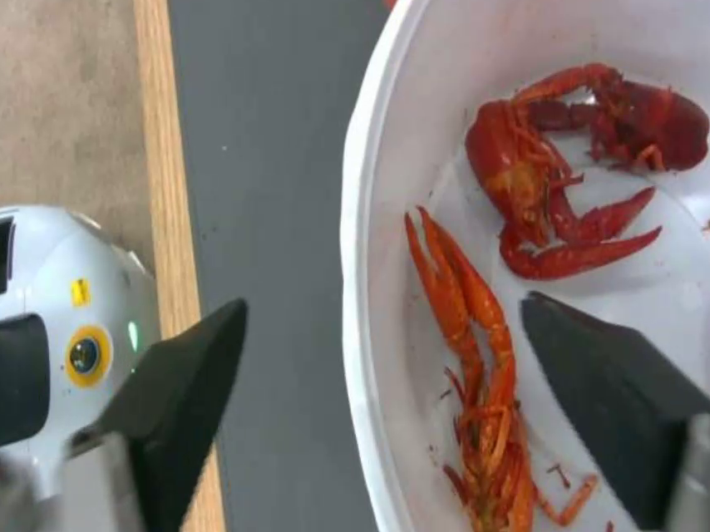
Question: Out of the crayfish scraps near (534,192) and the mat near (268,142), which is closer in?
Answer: crayfish scraps

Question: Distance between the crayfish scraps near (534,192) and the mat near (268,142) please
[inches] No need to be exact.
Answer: 5

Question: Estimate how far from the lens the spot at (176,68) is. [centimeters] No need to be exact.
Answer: 23

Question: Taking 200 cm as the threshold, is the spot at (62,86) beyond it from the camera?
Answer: No.

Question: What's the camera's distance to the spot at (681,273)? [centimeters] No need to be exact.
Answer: 19

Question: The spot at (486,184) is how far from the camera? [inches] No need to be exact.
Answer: 7

